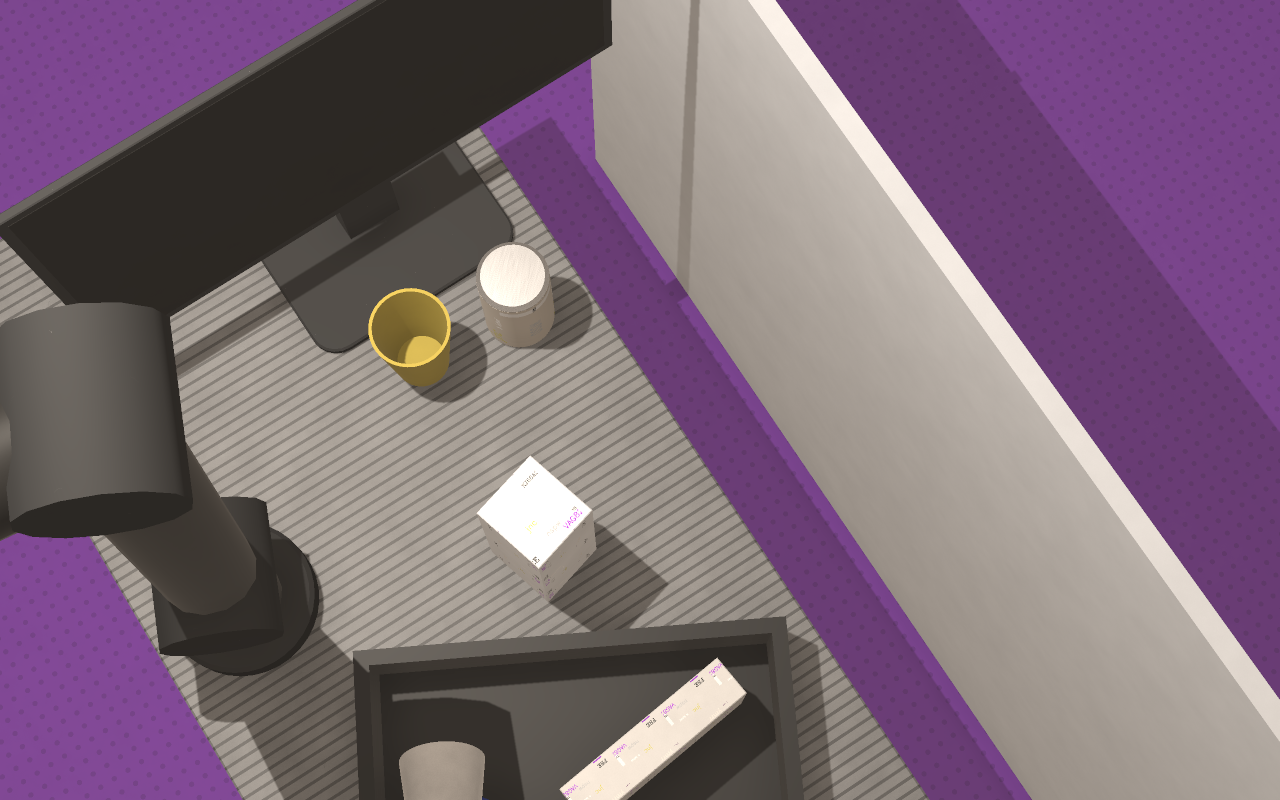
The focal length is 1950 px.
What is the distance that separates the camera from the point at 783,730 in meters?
1.685

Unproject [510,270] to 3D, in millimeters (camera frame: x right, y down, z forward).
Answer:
(-116, -116, 1739)

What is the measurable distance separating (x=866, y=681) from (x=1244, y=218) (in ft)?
2.710

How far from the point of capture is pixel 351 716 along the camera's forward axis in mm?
1761

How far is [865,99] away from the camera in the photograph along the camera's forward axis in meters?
2.702

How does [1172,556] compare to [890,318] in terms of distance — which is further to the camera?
[890,318]

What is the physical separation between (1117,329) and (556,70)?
112.5cm

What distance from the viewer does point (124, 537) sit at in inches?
50.53

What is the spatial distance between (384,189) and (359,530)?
317 mm

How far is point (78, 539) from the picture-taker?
100.16 inches

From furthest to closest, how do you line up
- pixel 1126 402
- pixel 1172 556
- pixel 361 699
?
pixel 1126 402 > pixel 361 699 > pixel 1172 556

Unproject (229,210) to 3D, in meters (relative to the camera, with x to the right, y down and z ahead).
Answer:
(-0.342, -0.158, 1.622)

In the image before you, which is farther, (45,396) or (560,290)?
(560,290)

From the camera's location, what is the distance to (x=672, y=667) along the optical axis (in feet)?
5.808

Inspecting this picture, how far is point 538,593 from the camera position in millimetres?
1789

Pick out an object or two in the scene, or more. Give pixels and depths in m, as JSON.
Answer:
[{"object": "monitor", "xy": [313, 166], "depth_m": 1.646}, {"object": "can", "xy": [516, 294], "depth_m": 1.734}]

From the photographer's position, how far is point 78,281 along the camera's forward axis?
1.568m

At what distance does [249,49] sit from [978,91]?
40.01 inches
